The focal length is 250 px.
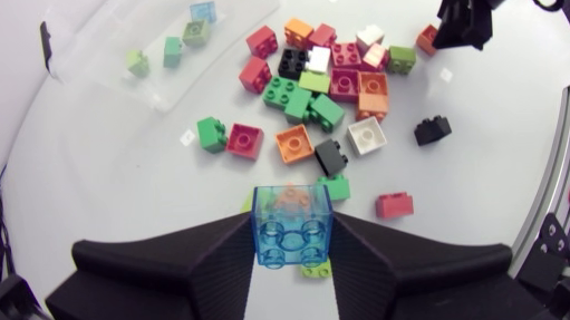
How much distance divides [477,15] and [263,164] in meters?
0.271

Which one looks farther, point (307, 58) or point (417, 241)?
point (307, 58)

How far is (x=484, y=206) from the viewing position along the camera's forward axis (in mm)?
236

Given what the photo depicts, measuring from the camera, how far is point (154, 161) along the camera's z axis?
0.970 ft

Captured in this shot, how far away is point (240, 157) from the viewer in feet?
0.926

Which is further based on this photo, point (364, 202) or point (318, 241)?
point (364, 202)

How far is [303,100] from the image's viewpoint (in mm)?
252

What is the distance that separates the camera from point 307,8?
30.9 centimetres

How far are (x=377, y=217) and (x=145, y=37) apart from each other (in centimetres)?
29.0

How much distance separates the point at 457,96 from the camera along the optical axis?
0.263 metres

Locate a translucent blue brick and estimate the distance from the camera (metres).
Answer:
[292, 223], 0.097 metres

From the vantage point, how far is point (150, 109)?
1.016 ft

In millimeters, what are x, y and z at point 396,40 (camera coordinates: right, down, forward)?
(148, -158, 286)

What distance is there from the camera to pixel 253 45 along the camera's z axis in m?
0.272

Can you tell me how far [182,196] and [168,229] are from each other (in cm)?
4.5

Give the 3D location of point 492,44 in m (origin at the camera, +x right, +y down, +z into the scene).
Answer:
(0.329, -0.181, 0.268)

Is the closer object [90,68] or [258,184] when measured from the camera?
[90,68]

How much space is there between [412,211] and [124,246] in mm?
237
